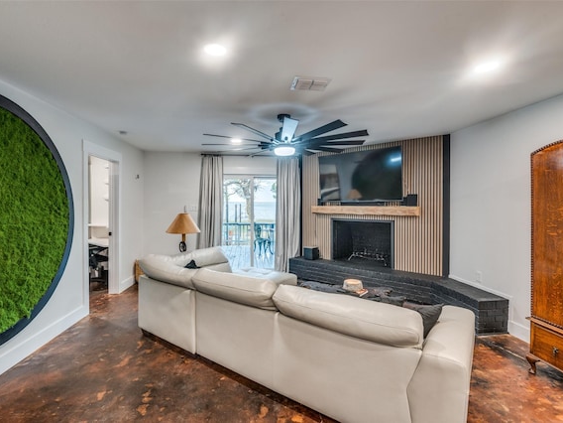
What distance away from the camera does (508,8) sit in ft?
4.81

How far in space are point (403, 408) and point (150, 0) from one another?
2446 millimetres

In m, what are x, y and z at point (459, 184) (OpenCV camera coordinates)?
(2.48, -0.38, 3.90)

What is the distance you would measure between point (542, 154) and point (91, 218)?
6.18 meters

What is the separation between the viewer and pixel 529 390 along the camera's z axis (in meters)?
2.11

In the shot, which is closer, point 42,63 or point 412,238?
point 42,63

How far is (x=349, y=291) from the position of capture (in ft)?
8.96

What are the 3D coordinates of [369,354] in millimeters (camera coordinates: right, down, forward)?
(483, 788, 1539)

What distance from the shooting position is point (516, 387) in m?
2.14

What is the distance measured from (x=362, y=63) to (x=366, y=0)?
63cm

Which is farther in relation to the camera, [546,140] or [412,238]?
[412,238]

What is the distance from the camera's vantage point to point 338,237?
520 cm

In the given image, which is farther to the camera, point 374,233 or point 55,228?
point 374,233

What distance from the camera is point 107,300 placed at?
13.1 feet

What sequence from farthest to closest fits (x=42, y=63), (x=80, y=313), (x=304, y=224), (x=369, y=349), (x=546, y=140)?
(x=304, y=224) > (x=80, y=313) > (x=546, y=140) > (x=42, y=63) > (x=369, y=349)

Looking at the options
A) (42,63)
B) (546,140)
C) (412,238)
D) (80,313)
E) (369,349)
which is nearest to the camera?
(369,349)

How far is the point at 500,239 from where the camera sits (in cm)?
327

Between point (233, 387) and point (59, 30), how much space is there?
260cm

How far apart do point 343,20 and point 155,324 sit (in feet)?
9.67

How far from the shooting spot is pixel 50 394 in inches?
79.2

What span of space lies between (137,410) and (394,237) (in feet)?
13.3

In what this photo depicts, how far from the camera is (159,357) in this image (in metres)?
2.51

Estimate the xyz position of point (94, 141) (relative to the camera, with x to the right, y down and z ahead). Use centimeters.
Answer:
(-242, -90, 359)
